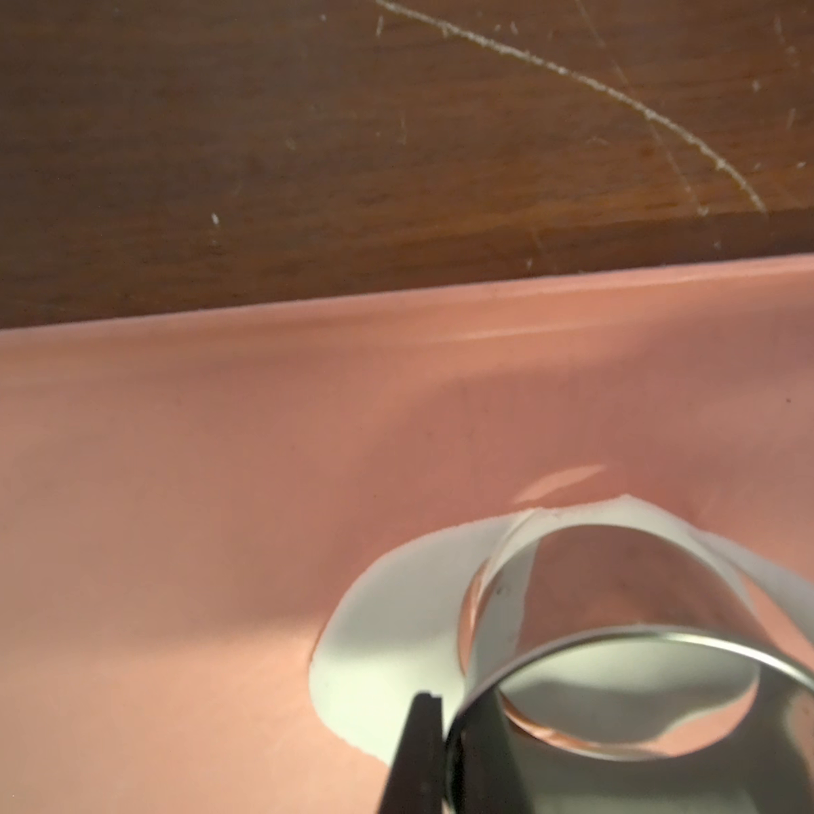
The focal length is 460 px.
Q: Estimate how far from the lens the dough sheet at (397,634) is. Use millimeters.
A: 114 mm
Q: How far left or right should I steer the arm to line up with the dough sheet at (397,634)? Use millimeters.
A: 7 mm to the left
